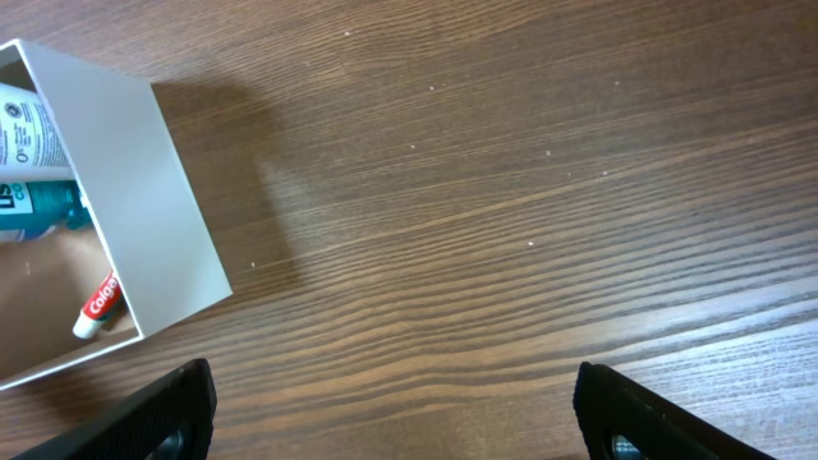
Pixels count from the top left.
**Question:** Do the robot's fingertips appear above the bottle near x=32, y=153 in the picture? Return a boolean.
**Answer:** False.

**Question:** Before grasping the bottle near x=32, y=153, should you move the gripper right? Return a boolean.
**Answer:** false

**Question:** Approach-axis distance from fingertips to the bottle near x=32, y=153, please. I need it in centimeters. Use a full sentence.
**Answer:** Moving straight along its axis, the tool tip reaches the level of the bottle near x=32, y=153 after 15.9 cm.

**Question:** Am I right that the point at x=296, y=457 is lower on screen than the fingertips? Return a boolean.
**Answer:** True.

